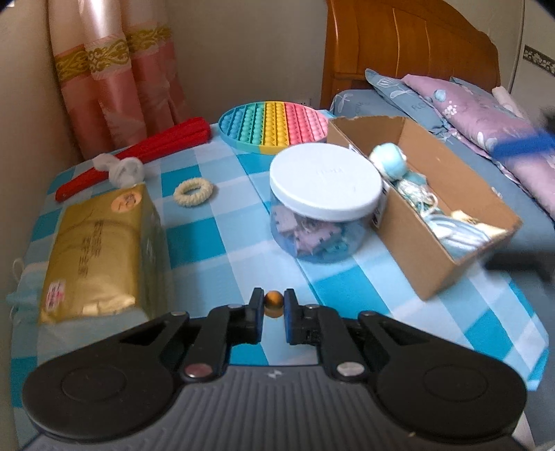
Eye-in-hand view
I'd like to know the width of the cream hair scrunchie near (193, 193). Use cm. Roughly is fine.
About 5 centimetres across.
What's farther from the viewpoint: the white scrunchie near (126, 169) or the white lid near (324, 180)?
Probably the white scrunchie.
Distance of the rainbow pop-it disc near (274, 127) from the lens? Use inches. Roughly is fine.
Somewhere near 16 inches.
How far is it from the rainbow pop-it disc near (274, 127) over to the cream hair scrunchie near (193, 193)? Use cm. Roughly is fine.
approx 19 centimetres
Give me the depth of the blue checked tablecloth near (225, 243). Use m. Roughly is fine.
0.25 metres from the camera.
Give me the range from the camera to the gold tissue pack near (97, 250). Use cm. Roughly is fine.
Approximately 16 centimetres.
